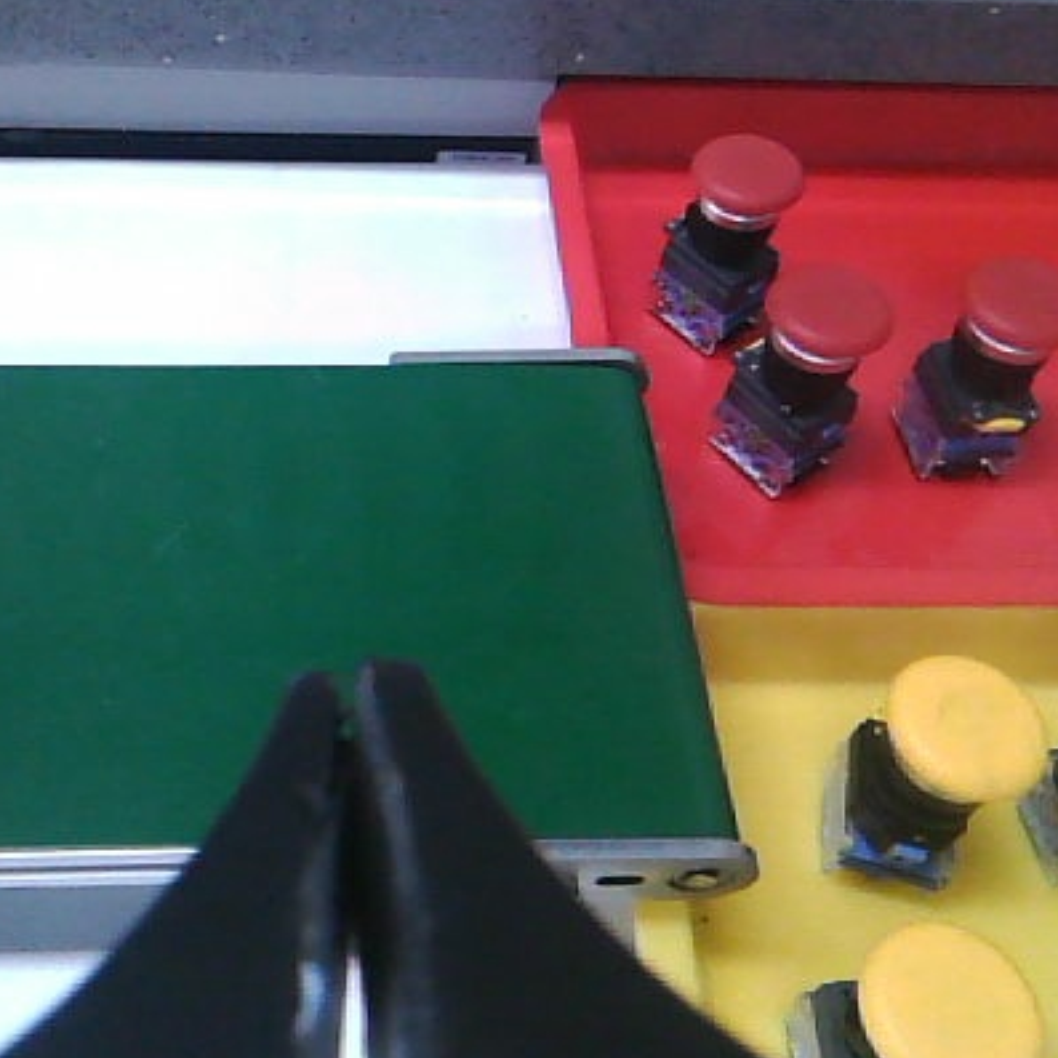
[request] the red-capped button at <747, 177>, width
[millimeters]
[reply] 36
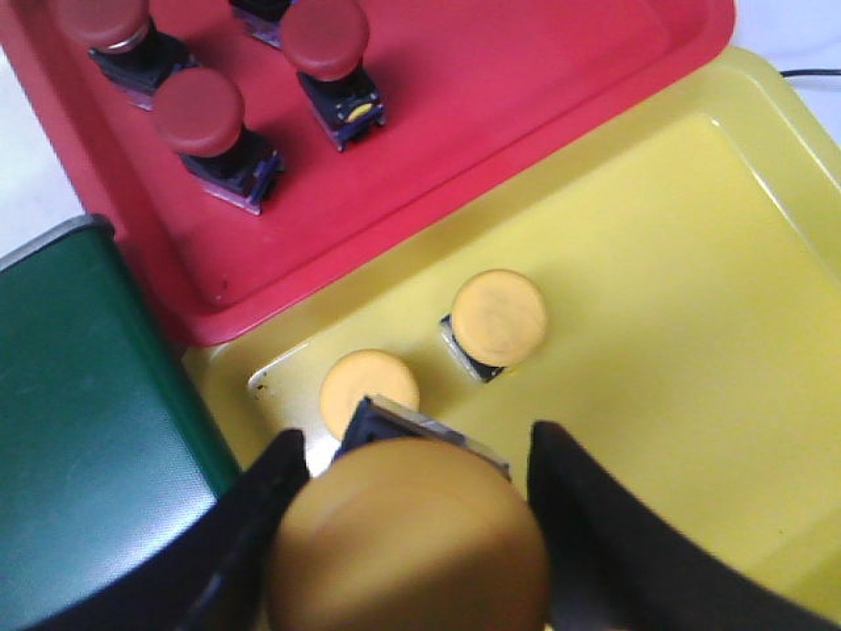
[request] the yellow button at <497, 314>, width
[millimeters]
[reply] 38
